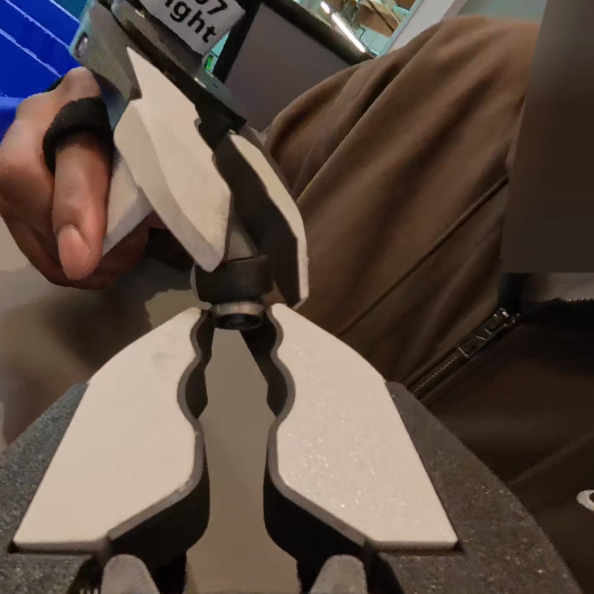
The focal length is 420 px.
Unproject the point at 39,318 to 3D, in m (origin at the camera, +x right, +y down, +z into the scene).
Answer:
(-0.147, 0.012, 0.219)

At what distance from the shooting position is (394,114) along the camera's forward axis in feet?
1.09

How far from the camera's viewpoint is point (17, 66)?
16.09 inches

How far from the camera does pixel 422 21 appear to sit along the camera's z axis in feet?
7.62

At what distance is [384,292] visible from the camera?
297 mm

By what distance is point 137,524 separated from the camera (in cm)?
5.9

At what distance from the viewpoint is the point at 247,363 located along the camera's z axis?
0.33 meters

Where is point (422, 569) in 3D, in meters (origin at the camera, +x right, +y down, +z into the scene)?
(0.017, 0.039, 0.059)

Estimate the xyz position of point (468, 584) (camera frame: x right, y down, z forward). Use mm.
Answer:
(23, 40, 58)

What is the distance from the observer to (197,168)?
12.3 cm

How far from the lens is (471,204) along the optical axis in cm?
28.8

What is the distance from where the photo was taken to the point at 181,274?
372mm
